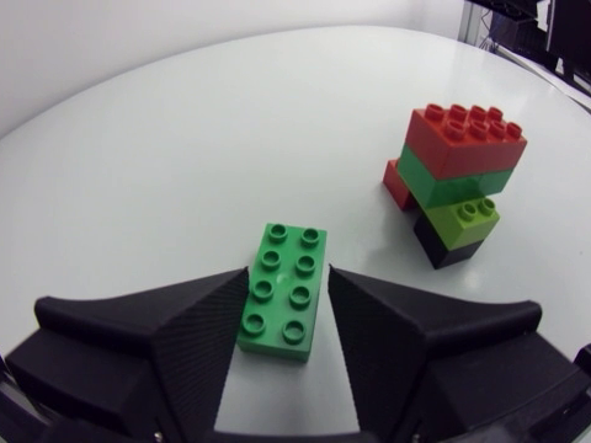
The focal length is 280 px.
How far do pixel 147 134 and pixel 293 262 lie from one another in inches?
8.40

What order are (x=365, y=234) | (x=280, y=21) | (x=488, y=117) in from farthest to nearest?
(x=280, y=21)
(x=365, y=234)
(x=488, y=117)

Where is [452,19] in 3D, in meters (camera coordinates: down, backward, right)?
(-0.972, -0.944, 0.793)

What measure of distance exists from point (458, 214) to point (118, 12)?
59.3 cm

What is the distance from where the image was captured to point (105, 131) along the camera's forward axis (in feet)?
0.834

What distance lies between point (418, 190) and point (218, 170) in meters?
0.142

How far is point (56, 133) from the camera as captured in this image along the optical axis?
0.263 metres

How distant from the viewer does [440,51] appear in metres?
0.520

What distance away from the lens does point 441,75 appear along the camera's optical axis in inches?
14.83

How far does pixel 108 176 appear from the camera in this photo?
0.201m

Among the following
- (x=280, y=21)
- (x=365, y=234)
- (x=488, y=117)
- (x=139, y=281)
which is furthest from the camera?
(x=280, y=21)

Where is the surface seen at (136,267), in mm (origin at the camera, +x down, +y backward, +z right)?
(29, -145, -94)

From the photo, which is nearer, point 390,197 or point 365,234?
point 365,234

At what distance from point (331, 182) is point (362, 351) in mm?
139

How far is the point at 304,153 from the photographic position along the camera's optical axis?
0.711 feet

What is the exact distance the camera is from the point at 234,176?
0.198 m

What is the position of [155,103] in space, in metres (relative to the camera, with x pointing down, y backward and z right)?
(-0.141, -0.290, -0.171)

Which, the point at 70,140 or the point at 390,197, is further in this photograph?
the point at 70,140

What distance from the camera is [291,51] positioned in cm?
41.7

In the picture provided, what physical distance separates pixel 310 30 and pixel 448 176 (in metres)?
0.628

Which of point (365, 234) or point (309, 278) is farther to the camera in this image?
point (365, 234)

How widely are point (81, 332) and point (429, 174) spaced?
0.443 ft

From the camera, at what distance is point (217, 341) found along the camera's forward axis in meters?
0.074
